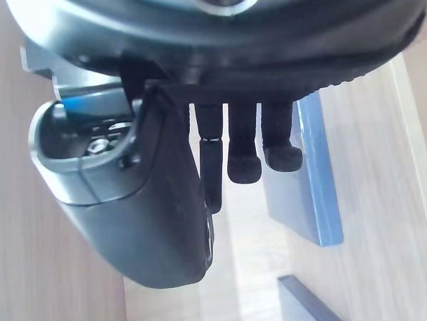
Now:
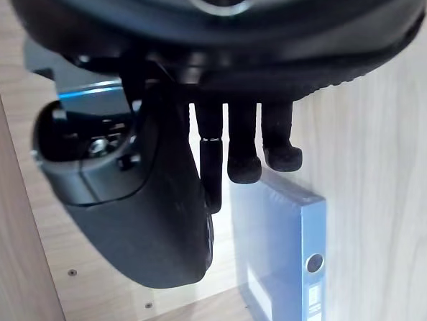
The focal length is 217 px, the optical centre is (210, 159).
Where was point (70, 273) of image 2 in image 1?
out of view
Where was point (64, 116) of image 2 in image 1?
on the gripper
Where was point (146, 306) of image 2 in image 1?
out of view
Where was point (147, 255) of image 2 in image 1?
on the gripper
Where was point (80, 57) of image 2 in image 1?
on the gripper
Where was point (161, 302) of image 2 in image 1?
out of view
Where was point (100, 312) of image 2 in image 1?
out of view
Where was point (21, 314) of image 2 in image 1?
out of view
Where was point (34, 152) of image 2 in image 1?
on the gripper
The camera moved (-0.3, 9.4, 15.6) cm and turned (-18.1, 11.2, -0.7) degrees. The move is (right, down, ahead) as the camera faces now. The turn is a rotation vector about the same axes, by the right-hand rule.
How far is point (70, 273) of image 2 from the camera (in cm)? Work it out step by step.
Same point in image 1: out of view, so can't triangulate
Depth ≈ 38.8 cm
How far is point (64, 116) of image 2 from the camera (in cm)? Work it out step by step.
Same point in image 1: it moves with the camera, so can't triangulate
Depth ≈ 5.2 cm
